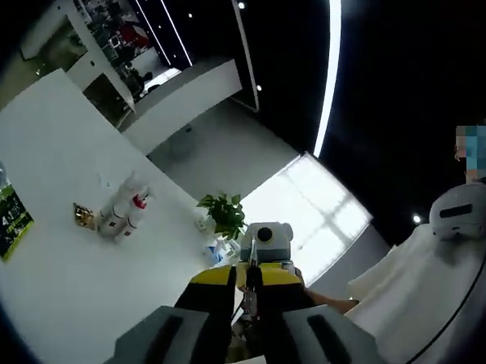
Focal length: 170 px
(1) Pixel 308,281 is it farther from camera than the potted plant at 224,213? Answer in JSON.
Solution: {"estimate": true}
(2) How far back from the lens is pixel 334,222 in feet? Roughly is fine. Answer in JSON.
Solution: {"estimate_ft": 8}
(3) Find the distance between pixel 212,123 and the potted plant at 224,213. Answer in feet. Roughly is fine. Answer in JSON.
Solution: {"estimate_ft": 9}
(4) I need to know if pixel 256,101 is closer than 4.4 feet to the camera. Answer in JSON.
Solution: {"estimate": false}
(5) camera to pixel 212,123 distance pls
Answer in feet. Roughly is fine. Answer in JSON.
Solution: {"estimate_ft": 12}
(6) How far is pixel 269,142 away from pixel 308,281 in feet? Roughly is fine. Answer in JSON.
Solution: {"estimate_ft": 8}
